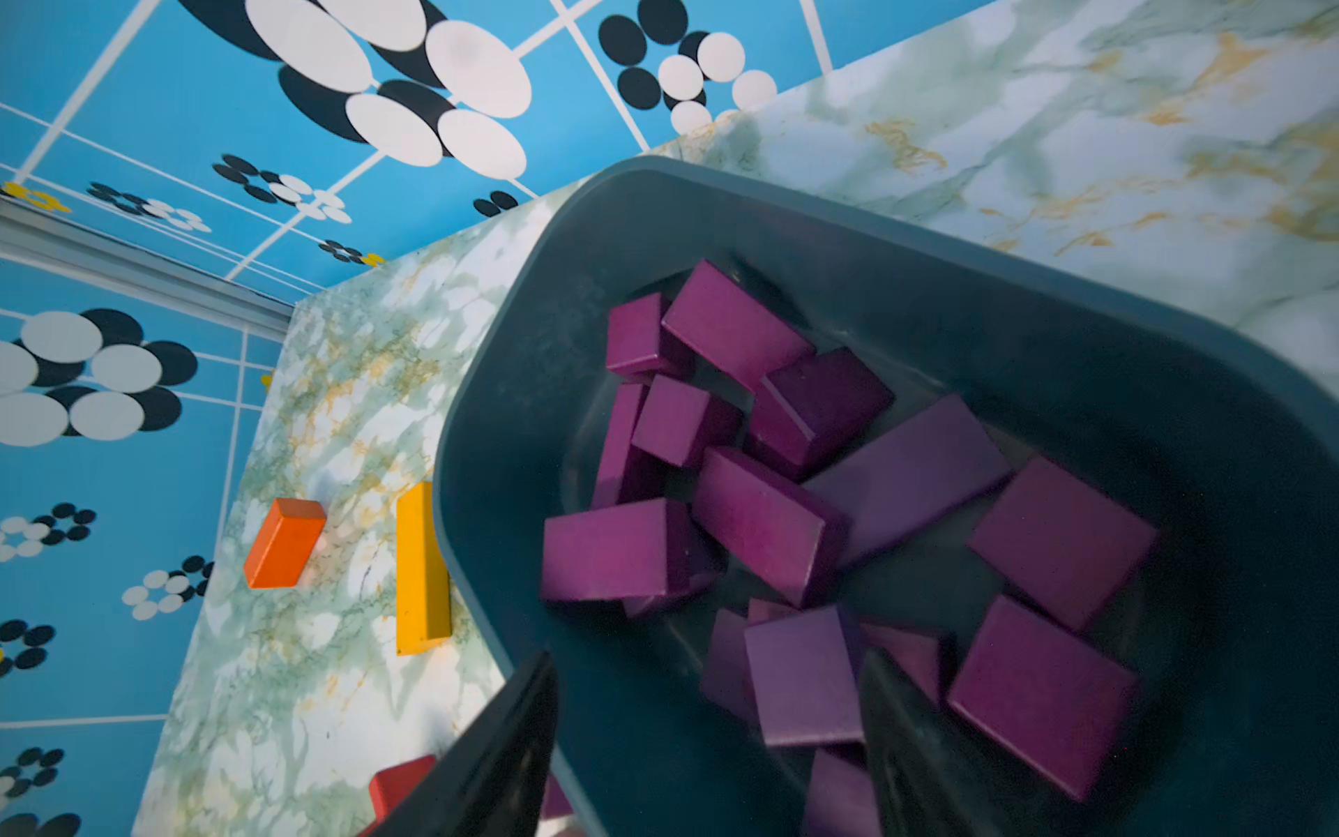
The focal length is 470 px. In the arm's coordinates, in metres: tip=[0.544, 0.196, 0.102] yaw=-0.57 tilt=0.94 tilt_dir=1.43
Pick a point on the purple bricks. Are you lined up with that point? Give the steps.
Purple bricks: at (760, 522)
Spot straight below the gripper: (776, 655)
Error right in the picture ≈ -0.007 m
Error up in the picture ≈ 0.035 m
Picture right, in the arm's axes = (cos(yaw), sin(yaw)) = (cos(-0.57), sin(-0.57)) = (0.842, -0.540)
Picture up, in the arm's axes = (-sin(yaw), cos(yaw)) = (0.540, 0.842)
Move = error right * picture right + error up * picture up = -0.007 * (0.842, -0.540) + 0.035 * (0.540, 0.842) = (0.013, 0.033) m
New position = tip + move = (0.544, 0.196) + (0.013, 0.033) = (0.557, 0.229) m
Length of the move = sqrt(0.013^2 + 0.033^2) = 0.035 m
Lined up (within 0.02 m)? 0.035 >= 0.02, so no
